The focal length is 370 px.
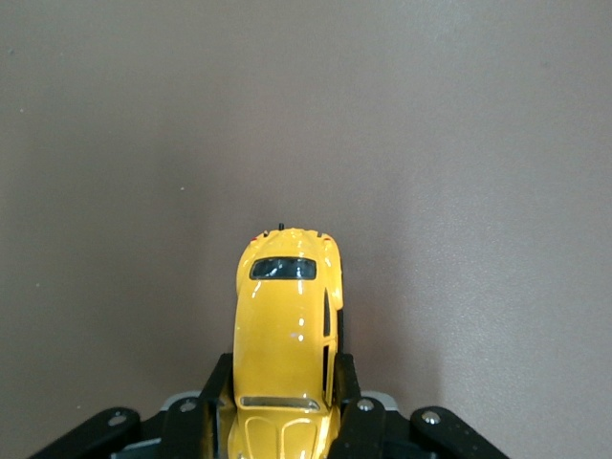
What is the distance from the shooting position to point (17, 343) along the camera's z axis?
0.19m

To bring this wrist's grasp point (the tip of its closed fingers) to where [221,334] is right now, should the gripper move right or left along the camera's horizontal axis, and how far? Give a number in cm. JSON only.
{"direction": "left", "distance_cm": 3.1}

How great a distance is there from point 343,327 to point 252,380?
0.05 meters

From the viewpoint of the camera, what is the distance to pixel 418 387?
15.7 centimetres

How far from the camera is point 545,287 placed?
156 mm

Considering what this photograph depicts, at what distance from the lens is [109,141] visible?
20.3cm

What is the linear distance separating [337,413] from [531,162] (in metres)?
0.14

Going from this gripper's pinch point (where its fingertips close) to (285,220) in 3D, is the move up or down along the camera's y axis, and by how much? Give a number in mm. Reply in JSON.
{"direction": "up", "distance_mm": 69}

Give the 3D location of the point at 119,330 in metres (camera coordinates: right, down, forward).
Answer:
(-0.094, 0.048, 0.183)

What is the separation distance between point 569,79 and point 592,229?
70 millimetres

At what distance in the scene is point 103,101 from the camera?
0.682 ft

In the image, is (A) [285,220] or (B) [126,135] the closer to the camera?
(A) [285,220]

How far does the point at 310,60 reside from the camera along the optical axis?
19.2 centimetres

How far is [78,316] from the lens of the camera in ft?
0.61

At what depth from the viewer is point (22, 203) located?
20.5 cm

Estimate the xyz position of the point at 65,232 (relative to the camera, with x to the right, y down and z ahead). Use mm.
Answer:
(-131, 0, 197)

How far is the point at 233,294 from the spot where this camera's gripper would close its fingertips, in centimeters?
4.4

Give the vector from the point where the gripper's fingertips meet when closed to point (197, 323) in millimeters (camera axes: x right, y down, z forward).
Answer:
(-43, -19, 13)

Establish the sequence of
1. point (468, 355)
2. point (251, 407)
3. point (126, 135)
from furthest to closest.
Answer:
point (126, 135) > point (468, 355) > point (251, 407)

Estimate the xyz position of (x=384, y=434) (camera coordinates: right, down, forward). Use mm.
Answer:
(22, 58, 106)

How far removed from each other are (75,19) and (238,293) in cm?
20.3

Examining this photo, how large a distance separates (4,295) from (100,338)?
0.208ft

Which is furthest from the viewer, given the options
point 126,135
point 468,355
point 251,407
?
point 126,135

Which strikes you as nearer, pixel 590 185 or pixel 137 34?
pixel 590 185

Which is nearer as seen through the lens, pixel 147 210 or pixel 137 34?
pixel 147 210

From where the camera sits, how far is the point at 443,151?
173mm
